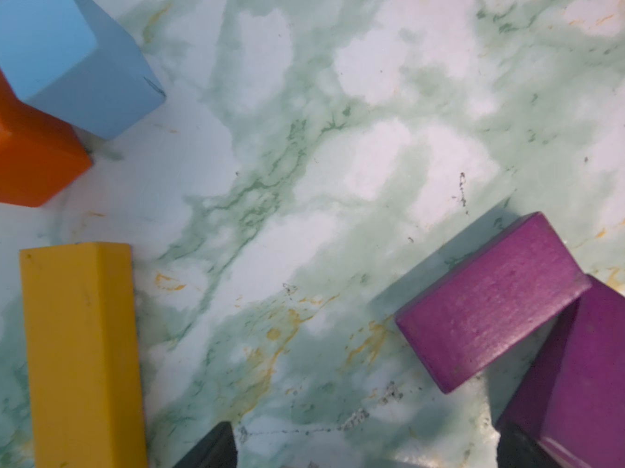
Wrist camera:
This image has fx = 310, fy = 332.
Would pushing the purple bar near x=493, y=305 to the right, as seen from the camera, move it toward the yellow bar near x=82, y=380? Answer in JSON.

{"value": "no"}

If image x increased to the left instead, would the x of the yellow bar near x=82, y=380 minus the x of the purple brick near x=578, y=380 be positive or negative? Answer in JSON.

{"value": "positive"}

